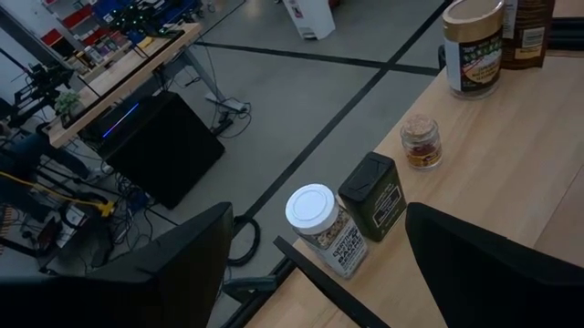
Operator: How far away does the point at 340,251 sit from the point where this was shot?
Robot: approx. 27 centimetres
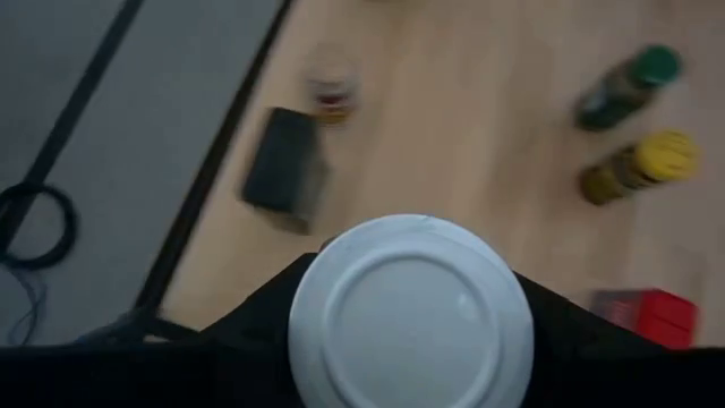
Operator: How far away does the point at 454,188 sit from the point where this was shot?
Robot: approx. 28 centimetres
